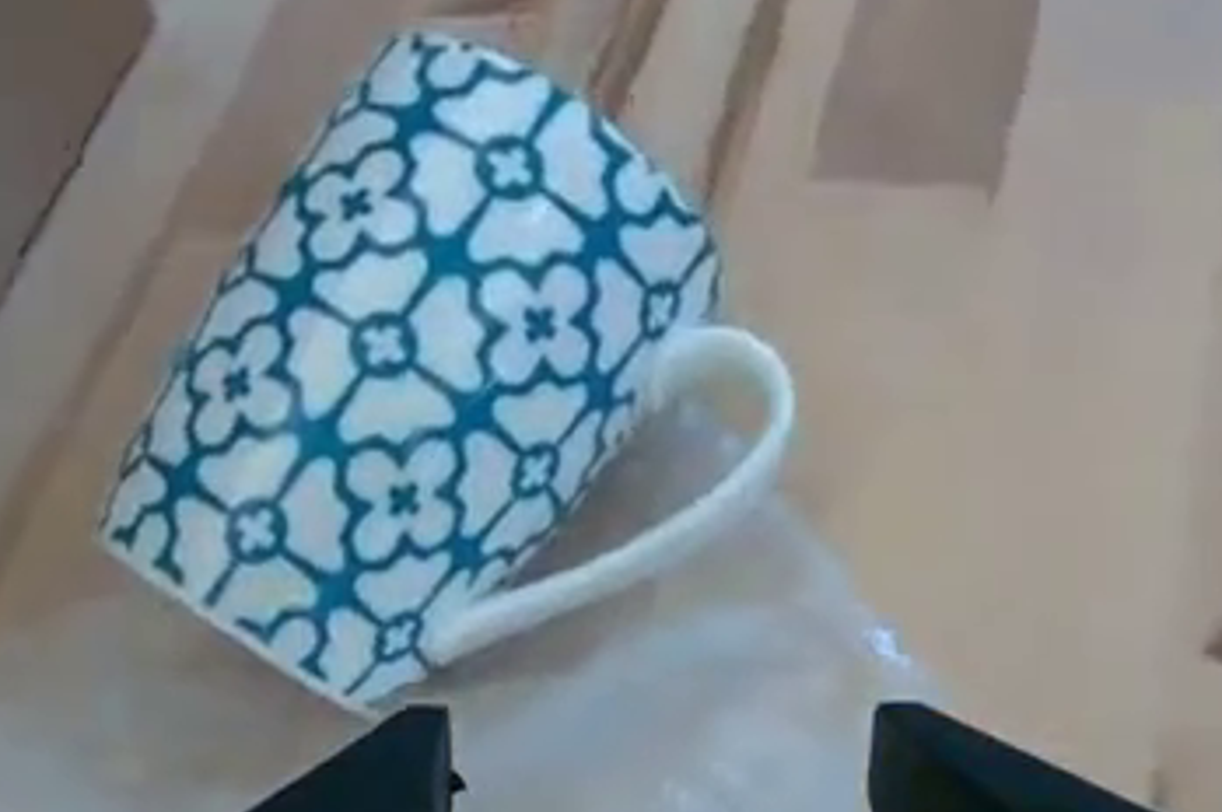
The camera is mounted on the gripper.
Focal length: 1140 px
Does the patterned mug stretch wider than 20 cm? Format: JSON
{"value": false}

